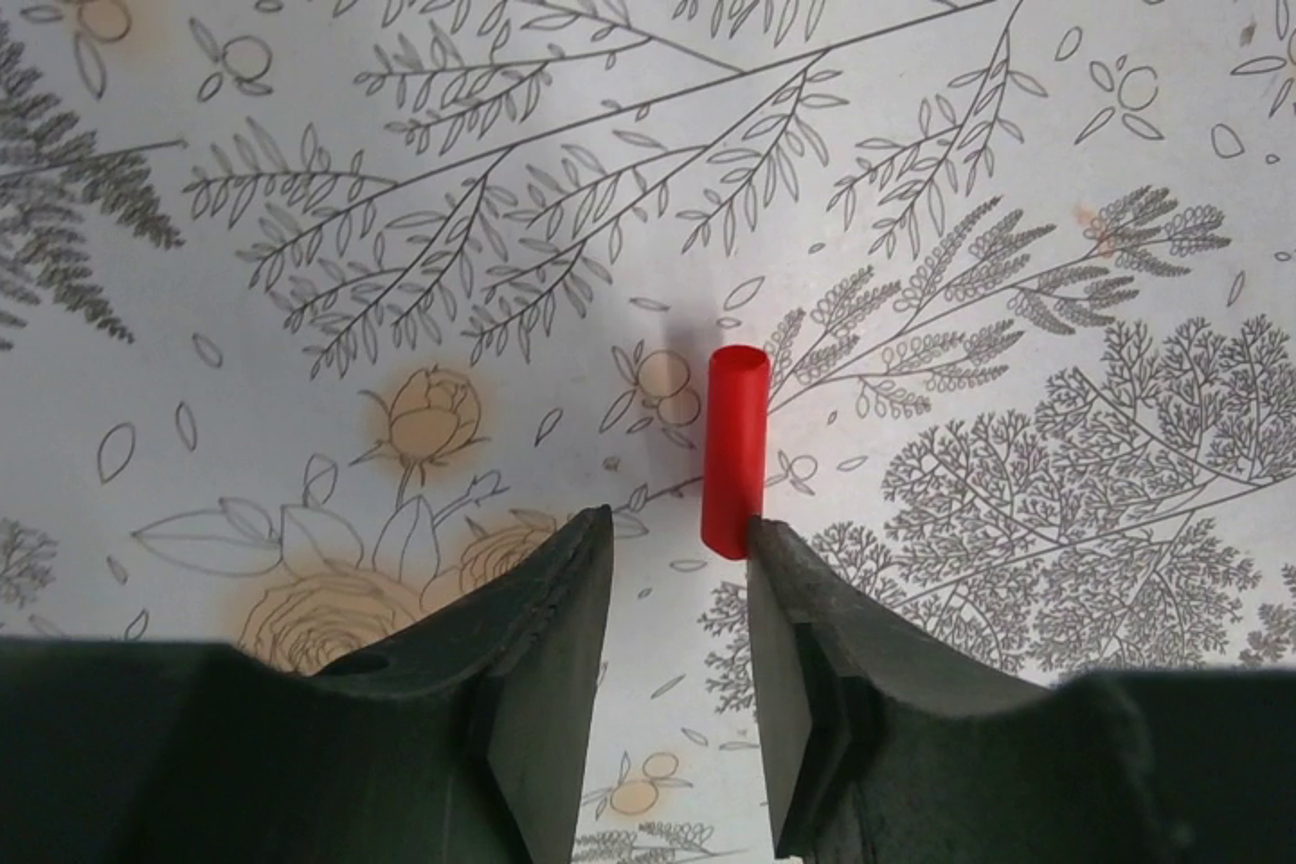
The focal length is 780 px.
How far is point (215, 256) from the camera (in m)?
0.130
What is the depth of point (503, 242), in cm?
13.8
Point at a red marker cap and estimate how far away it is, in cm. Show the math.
Position in the image: (735, 450)
Opposite edges: (729, 558), (741, 344)
Size in pixels = √((741 − 729)² + (558 − 344)²) = 214 px
Actual size ≈ 4.3 cm
Depth = focal length × actual size ÷ size in pixels = 780 × 4.3 ÷ 214 = 15.7 cm
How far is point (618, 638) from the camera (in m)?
0.171
